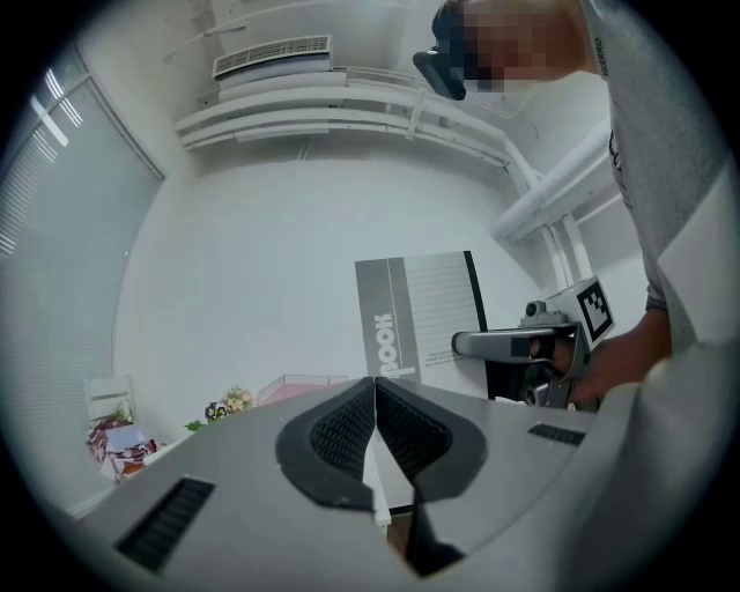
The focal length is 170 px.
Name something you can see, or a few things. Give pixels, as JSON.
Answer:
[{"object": "notebook", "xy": [419, 313]}]

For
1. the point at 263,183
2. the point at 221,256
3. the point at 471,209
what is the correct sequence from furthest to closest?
1. the point at 471,209
2. the point at 263,183
3. the point at 221,256

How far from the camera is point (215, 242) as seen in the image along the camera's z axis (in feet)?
3.073

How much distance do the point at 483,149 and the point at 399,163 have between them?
782mm

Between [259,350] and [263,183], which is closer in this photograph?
[259,350]

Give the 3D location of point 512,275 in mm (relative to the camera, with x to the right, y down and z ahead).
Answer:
(1128, -134, 1168)

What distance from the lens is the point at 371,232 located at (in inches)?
43.01

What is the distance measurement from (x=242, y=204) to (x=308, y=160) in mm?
658

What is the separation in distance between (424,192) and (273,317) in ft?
4.591

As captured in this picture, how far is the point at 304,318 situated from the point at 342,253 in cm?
43.8

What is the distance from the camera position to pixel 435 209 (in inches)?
48.11

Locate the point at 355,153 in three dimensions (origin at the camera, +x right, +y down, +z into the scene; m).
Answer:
(-0.139, -1.238, 1.305)

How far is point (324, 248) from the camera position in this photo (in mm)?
1024

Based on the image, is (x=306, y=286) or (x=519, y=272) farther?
(x=519, y=272)

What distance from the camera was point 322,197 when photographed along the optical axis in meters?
1.129

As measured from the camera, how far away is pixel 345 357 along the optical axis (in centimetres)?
87.6

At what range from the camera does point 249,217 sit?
1.020 meters

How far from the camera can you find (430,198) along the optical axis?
124.7cm
